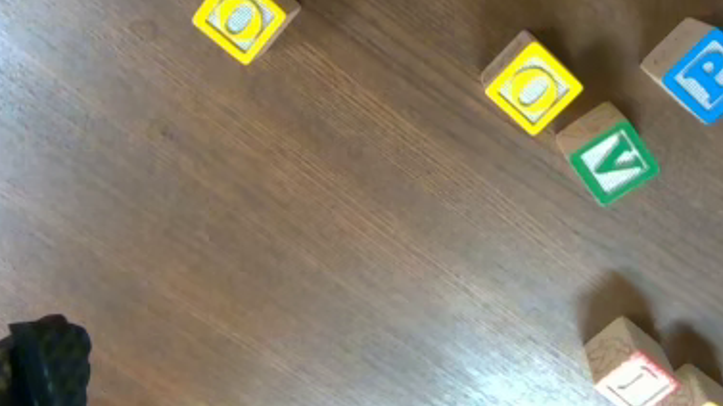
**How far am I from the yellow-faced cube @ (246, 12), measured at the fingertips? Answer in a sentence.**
The gap between the jaw tips and the yellow-faced cube @ (246, 12) is about 7.8in.

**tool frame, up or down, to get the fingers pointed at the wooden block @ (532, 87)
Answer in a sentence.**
In the end effector's frame, pointing straight at the wooden block @ (532, 87) requires the gripper to move down.

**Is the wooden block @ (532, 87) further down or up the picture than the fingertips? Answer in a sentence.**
The wooden block @ (532, 87) is further up in the picture.

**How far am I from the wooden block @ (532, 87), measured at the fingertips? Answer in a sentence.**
The gap between the jaw tips and the wooden block @ (532, 87) is about 7.3in.

